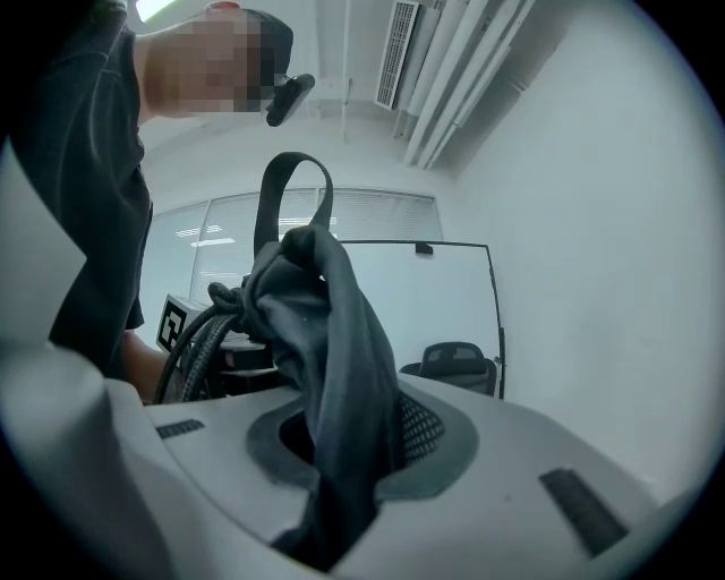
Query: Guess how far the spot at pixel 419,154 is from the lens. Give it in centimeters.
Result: 142.2 centimeters.
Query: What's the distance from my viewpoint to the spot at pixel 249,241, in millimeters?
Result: 1250 millimeters.
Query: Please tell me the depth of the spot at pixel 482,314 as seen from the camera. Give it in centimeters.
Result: 96.7 centimeters.
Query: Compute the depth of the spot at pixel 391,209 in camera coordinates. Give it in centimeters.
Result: 144.8 centimeters.
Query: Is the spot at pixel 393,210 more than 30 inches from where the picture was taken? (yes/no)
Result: Yes.
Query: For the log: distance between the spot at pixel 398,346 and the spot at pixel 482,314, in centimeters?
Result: 59.4 centimeters.
